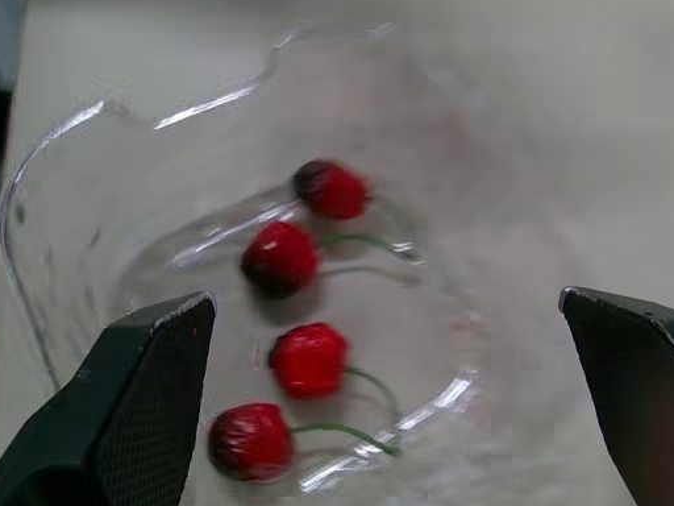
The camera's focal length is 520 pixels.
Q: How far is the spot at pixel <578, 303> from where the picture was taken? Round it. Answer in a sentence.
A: The depth of the spot at pixel <578, 303> is 10cm.
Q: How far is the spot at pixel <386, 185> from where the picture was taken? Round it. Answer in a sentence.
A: The depth of the spot at pixel <386, 185> is 24cm.
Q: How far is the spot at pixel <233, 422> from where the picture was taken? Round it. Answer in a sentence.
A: The depth of the spot at pixel <233, 422> is 18cm.
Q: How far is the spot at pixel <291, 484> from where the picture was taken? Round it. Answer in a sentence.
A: The depth of the spot at pixel <291, 484> is 19cm.
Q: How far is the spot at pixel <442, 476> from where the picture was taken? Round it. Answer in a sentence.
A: The depth of the spot at pixel <442, 476> is 19cm.
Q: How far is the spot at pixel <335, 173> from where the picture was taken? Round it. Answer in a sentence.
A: The depth of the spot at pixel <335, 173> is 21cm.
